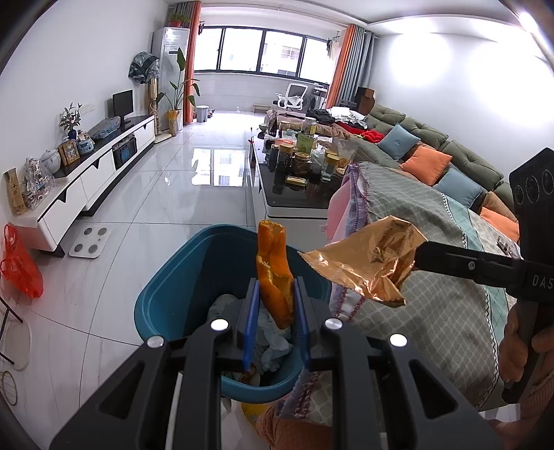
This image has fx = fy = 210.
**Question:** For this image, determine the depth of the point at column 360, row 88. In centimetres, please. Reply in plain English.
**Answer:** Looking through the camera, the point at column 360, row 88 is about 284.3 cm away.

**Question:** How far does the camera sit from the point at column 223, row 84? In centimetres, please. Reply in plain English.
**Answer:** The distance between the lens and the point at column 223, row 84 is 360.8 cm.

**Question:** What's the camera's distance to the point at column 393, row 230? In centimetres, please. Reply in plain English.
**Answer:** From the viewpoint of this photo, the point at column 393, row 230 is 14.6 cm away.

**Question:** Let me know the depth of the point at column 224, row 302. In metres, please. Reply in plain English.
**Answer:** Measured from the camera, the point at column 224, row 302 is 0.352 m away.

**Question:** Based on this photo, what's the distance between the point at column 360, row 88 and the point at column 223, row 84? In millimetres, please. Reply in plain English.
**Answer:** A string stretched from the point at column 360, row 88 to the point at column 223, row 84 would measure 2731 mm.

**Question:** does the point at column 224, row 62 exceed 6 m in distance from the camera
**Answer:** No.

